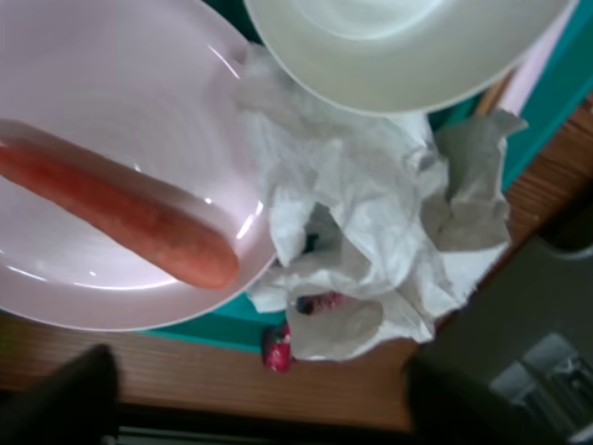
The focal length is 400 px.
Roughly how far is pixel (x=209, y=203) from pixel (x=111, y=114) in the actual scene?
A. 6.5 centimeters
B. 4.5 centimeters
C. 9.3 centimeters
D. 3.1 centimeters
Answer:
A.
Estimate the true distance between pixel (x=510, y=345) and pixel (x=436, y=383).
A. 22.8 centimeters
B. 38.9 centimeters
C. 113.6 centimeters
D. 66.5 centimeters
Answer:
A.
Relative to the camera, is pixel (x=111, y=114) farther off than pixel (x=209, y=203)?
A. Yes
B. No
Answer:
B.
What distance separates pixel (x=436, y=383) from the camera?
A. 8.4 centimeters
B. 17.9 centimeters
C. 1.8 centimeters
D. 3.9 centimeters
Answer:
A.
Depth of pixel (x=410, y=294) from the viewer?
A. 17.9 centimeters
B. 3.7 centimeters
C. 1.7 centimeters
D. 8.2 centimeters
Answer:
A.
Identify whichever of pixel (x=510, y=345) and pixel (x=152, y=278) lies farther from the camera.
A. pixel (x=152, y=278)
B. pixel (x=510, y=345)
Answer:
B.
